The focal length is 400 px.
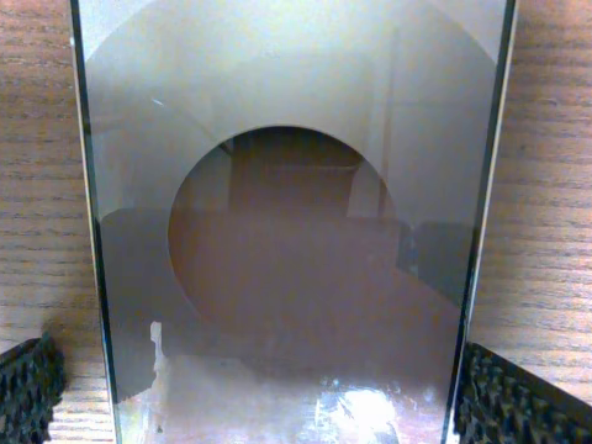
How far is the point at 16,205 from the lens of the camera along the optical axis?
0.084 m

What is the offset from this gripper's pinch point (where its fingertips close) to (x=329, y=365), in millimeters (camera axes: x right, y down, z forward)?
(17, 0, 1)

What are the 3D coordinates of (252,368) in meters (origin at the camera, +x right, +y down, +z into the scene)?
(-0.011, 0.035, 0.095)

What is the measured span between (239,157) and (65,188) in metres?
0.039

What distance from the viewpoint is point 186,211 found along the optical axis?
0.275ft

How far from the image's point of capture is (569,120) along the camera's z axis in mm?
87

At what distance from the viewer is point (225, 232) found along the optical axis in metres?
0.086

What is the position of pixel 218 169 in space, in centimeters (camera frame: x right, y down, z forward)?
(-1.6, -1.1, 8.2)

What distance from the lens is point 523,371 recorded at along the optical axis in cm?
8.0

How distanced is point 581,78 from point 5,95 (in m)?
0.118

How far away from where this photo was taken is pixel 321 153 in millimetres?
83

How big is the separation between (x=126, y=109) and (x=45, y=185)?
2.7cm

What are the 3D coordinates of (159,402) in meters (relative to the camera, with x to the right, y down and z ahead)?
(-0.034, 0.044, 0.096)

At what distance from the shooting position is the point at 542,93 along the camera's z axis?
0.086 metres

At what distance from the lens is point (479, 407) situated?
89 millimetres

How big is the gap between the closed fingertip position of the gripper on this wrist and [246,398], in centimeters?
1.0

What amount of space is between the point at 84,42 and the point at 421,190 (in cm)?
7.3

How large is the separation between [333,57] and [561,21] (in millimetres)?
46

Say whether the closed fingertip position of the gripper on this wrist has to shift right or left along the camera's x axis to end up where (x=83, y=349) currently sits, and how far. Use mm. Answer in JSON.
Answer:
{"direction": "left", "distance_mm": 43}

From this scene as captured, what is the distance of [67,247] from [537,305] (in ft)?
0.361

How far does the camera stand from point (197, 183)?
8.2 cm

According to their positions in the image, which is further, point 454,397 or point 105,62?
point 454,397
